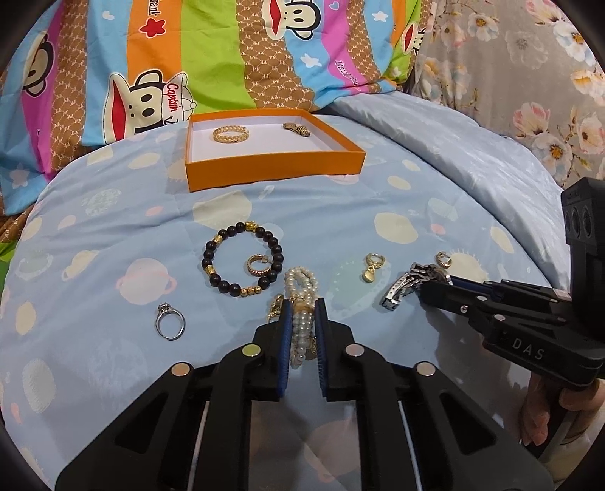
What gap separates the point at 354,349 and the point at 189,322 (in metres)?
0.103

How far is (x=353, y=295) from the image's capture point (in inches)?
6.15

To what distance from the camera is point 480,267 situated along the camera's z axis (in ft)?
0.637

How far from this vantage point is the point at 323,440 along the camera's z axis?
0.090 m

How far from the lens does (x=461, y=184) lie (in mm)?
321

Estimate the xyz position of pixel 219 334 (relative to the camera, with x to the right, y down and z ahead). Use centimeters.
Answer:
(-4.9, 5.3, 12.5)

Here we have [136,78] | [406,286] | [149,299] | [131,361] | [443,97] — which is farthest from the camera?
[443,97]

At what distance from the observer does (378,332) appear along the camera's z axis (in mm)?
139

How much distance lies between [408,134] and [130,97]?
0.559 m

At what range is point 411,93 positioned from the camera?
3.014 ft

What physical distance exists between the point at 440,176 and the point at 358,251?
271 millimetres

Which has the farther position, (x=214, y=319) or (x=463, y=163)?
(x=463, y=163)

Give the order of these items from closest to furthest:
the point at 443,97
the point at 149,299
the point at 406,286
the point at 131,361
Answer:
the point at 131,361 < the point at 149,299 < the point at 406,286 < the point at 443,97

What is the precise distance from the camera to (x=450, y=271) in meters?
0.185

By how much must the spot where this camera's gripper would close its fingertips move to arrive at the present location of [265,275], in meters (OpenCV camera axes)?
(-0.025, -0.015, 0.026)

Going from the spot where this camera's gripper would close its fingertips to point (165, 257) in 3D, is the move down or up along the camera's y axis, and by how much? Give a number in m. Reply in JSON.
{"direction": "up", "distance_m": 0.026}

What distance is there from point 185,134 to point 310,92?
0.309 m

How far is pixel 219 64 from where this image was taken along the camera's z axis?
0.381 metres

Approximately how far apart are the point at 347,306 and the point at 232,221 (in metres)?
0.115

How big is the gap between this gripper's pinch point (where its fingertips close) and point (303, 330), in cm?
1.6

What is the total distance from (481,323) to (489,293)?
0.046m

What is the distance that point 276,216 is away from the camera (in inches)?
7.88

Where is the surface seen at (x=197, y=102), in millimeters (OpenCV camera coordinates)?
(-229, -312, 402)

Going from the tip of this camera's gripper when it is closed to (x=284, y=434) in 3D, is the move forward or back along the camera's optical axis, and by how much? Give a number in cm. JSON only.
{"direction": "back", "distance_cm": 4.0}

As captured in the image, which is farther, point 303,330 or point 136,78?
point 136,78

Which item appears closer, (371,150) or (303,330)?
(303,330)

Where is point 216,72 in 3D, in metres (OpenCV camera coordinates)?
(-0.192, -0.387, 0.387)
